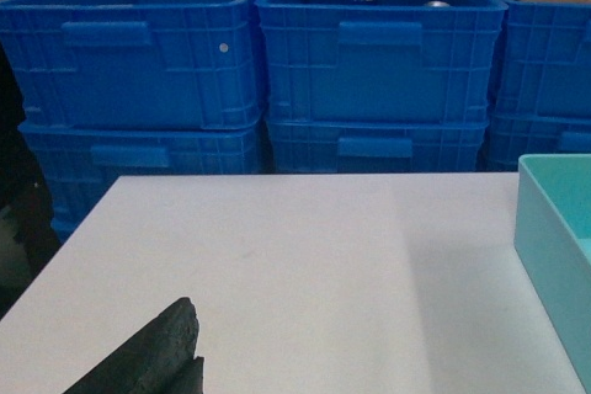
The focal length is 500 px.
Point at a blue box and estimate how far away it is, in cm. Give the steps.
Pixel: (156, 47)
Endpoints: (4, 48), (262, 48)
Span in the image = 262 - 4 = 258 px
Real span ≈ 30.8 cm
Distance from the camera = focal length · real span / span in the image = 500 · 30.8 / 258 = 59.7 cm
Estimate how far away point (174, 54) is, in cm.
58.9
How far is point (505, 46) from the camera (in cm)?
66.7
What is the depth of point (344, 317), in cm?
43.9
